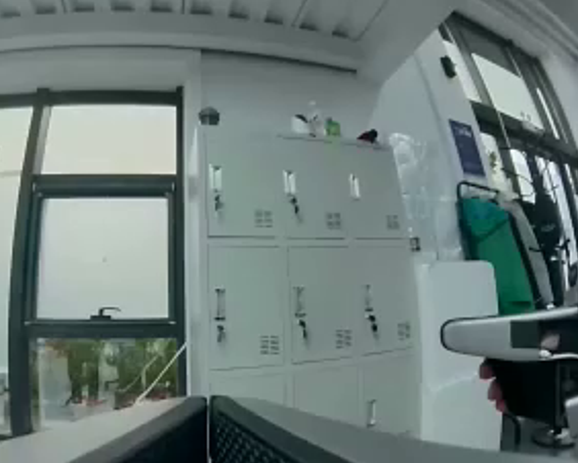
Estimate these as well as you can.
* **more distant: the spot at column 261, row 230 or the spot at column 304, row 109:** spot at column 304, row 109
* **farther from camera (the spot at column 435, row 250 vs the spot at column 205, row 253):** spot at column 435, row 250
* **depth to the spot at column 74, row 181 (feet):** 5.1
* **more remote of the spot at column 339, row 80 and the spot at column 156, row 150:** spot at column 339, row 80
* **real distance the spot at column 304, row 109 to the spot at column 339, row 80 (feet):** 1.5
